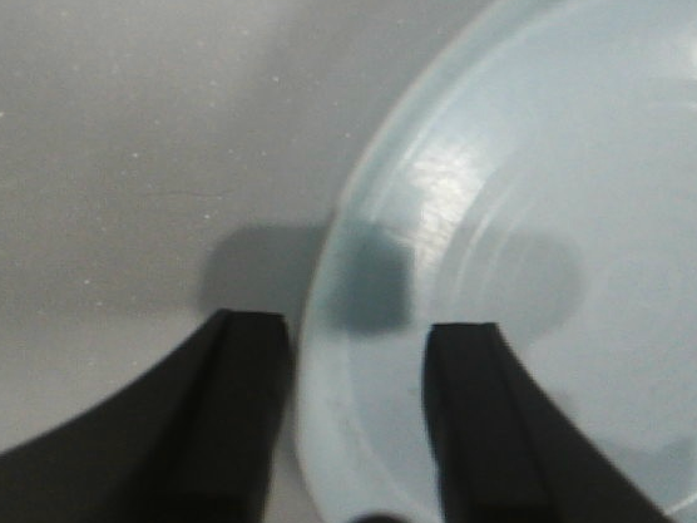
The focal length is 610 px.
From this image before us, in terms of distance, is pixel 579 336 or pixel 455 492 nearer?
pixel 455 492

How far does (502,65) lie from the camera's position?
0.124m

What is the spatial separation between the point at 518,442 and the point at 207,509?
40 mm

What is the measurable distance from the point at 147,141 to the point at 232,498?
7.2 cm

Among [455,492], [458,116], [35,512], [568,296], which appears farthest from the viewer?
[568,296]

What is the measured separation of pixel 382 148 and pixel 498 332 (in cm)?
4.3

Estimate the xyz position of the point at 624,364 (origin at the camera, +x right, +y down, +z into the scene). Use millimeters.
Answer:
(71, 26, 158)

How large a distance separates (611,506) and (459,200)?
0.072m

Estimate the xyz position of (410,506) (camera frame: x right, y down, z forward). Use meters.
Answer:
(0.015, 0.059, 0.153)

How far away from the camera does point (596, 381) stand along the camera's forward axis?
0.157m

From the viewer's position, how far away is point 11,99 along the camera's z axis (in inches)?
4.36

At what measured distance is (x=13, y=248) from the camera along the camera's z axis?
0.120 m

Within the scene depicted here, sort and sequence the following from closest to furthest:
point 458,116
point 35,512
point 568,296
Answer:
point 35,512 < point 458,116 < point 568,296

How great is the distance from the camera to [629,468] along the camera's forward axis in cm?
17.2

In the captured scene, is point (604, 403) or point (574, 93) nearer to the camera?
point (574, 93)

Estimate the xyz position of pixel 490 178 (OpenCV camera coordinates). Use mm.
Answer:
(31, -18, 131)

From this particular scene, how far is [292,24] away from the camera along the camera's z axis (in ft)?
0.381

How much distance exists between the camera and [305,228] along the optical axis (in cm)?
13.2

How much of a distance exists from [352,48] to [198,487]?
0.084m

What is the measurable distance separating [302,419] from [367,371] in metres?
0.017

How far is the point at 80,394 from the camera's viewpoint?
0.443 ft

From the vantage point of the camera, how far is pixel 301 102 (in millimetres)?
122
